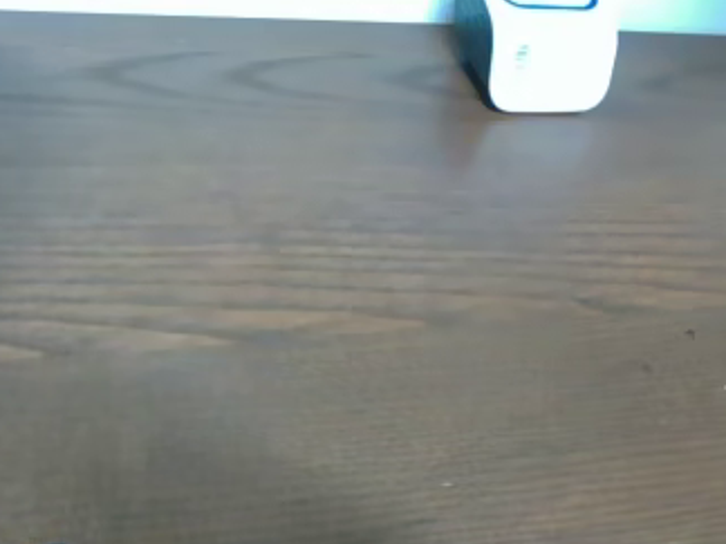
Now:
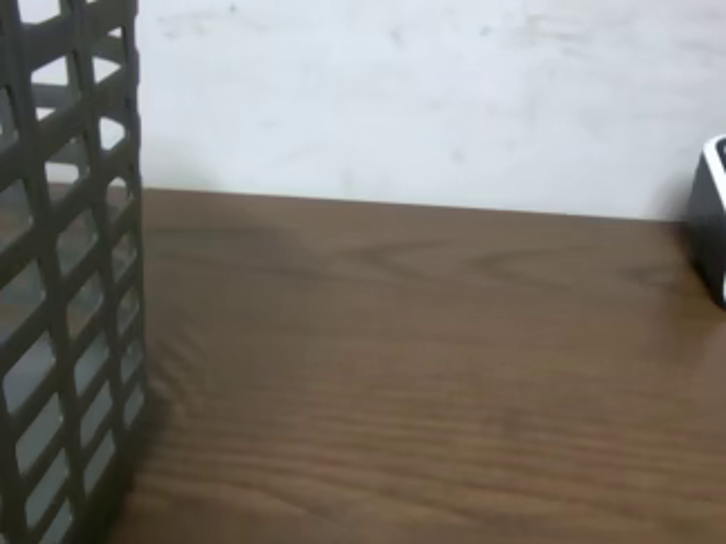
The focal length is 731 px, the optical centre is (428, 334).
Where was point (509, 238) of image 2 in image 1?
[269, 47]
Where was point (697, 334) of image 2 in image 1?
[467, 136]
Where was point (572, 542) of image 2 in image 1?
[335, 349]
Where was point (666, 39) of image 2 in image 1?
out of view
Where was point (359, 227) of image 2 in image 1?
[93, 42]
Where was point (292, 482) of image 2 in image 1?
[22, 326]
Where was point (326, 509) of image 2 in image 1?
[64, 349]
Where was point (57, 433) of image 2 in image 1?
out of view
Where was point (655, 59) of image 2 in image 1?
out of view
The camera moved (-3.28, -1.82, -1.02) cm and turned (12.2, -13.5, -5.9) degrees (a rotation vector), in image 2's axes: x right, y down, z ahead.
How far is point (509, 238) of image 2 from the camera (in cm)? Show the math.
In image 1: (269, 47)
Lens distortion: small
With the camera's turn undone = (269, 47) rotated by (-12.2, 13.5, 5.9) degrees = (468, 214)
Parallax in x = 468 - 509 = -41 px
Pixels from centre = 468 - 428 = 40 px
Depth = (focal length * move right - pixels from centre * move ahead) / parallax = (731 * (-3.28) - 40 * (-1.02)) / (-41) = (-2397.68 - (-40.8)) / (-41) = -2356.88 / (-41) = 57.5 cm
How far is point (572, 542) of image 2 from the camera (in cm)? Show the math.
In image 1: (335, 349)
Lens distortion: small
With the camera's turn undone = (335, 349) rotated by (-12.2, 13.5, 5.9) degrees = (499, 507)
Parallax in x = 499 - 572 = -73 px
Pixels from centre = 499 - 428 = 71 px
Depth = (focal length * move right - pixels from centre * move ahead) / parallax = (731 * (-3.28) - 71 * (-1.02)) / (-73) = (-2397.68 - (-72.42)) / (-73) = -2325.26 / (-73) = 31.9 cm
